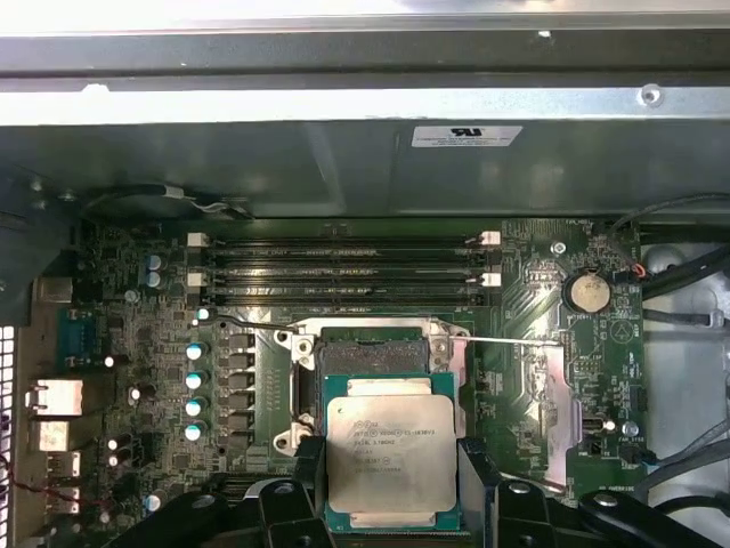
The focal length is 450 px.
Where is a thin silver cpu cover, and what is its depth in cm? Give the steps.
Pixel: (391, 444)
Edges: (390, 396), (392, 512)
Span in pixels = sqrt((392 - 390)**2 + (512 - 396)**2) = 116 px
Actual span ~ 3.8 cm
Distance = focal length * actual span / span in pixels = 450 * 3.8 / 116 = 14.7 cm
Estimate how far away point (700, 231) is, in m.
0.25
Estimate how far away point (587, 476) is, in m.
0.23
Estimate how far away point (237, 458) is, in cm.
23.7
